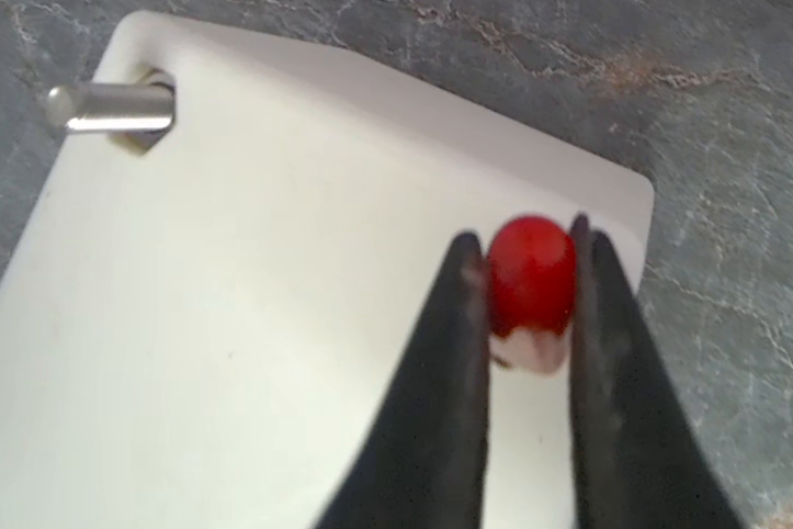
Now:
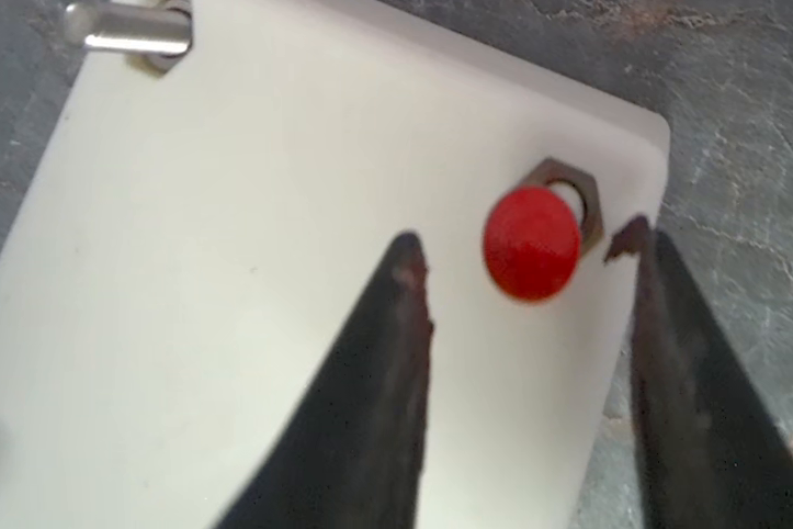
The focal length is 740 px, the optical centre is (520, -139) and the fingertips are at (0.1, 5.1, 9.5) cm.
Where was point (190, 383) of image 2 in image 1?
[167, 470]
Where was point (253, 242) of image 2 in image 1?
[233, 323]
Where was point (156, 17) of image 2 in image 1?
[139, 93]
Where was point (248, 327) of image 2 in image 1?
[227, 412]
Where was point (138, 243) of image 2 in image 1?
[117, 324]
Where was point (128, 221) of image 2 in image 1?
[107, 301]
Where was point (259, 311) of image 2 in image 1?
[238, 395]
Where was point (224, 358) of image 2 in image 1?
[202, 443]
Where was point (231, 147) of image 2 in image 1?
[213, 226]
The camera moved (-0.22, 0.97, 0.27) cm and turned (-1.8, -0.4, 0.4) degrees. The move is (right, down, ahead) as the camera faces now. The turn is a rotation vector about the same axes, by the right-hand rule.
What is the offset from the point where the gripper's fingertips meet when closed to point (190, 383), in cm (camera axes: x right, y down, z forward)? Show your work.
Same point in image 1: (167, 470)
Lens distortion: small
Corrected for the turn = (167, 470) rotated by (1.8, 0.4, -0.4) degrees = (186, 432)
Shift in y = 432 − 383 = 49 px
Pixels from centre = 432 − (-139) = 571 px
Depth = (focal length × move down − pixels from centre × move ahead) ÷ shift = (740 × 0.97 − 571 × 0.27) ÷ 49 = (717.8 − 154.17) ÷ 49 = 563.63 ÷ 49 = 11.5 cm
Right of the camera ≈ -5.2 cm
Down from the camera ≈ 7.6 cm
Offset = (right, down, depth) − fingertips = (-5.2, 7.6, 11.5) − (0.1, 5.1, 9.5) = (-5.3, 2.5, 2.0) cm
If I closed now, would that point be between the fingertips? no
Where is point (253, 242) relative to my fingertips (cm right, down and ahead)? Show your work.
Same point in image 1: (233, 323)
Lens distortion: small
Corrected for the turn = (233, 323) rotated by (1.8, 0.4, -0.4) degrees = (247, 292)
Shift in y = 292 − 242 = 50 px
Pixels from centre = 292 − (-139) = 431 px
Depth = (focal length × move down − pixels from centre × move ahead) ÷ shift = (740 × 0.97 − 431 × 0.27) ÷ 50 = (717.8 − 116.37) ÷ 50 = 601.43 ÷ 50 = 12.0 cm
Right of the camera ≈ -4.3 cm
Down from the camera ≈ 5.8 cm
Offset = (right, down, depth) − fingertips = (-4.3, 5.8, 12.0) − (0.1, 5.1, 9.5) = (-4.4, 0.7, 2.5) cm
If I closed now, would that point be between the fingertips? no
